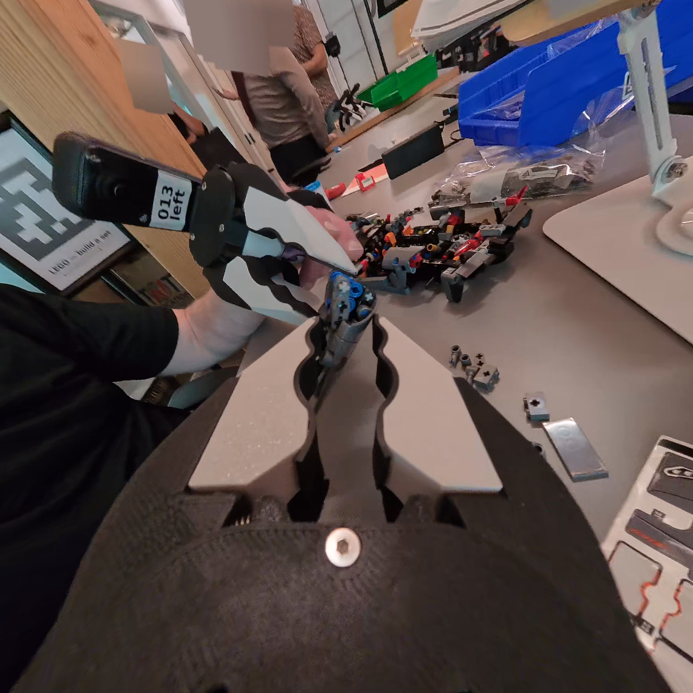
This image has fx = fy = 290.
Quick one: the sticker sheet @ (x=660, y=544) nearer the lens than the spot at (x=526, y=195)? Write 1 for yes and 0 for no.
=> 1
Quick one: the flat metal plate @ (x=574, y=450) nearer the lens than the grey table @ (x=525, y=318)? Write 1 for yes and 0 for no.
=> 1
Quick one: the spot at (x=359, y=345) nearer the lens than the spot at (x=527, y=102)? Write 1 for yes and 0 for no.
=> 1
Quick one: the spot at (x=263, y=125) nearer the lens than the spot at (x=462, y=219)? Write 1 for yes and 0 for no.
=> 0
Quick one: the spot at (x=122, y=633) nearer the lens than the spot at (x=156, y=274)? Write 1 for yes and 0 for no.
=> 1
Roughly how far is the grey table @ (x=525, y=318) from the flat metal plate @ (x=574, y=450) in the actual scene (millimeters)? Number only.
=> 112
How far does the spot at (x=526, y=195) sit from the sticker sheet @ (x=660, y=544) (millimeters)? Number only.
=> 363
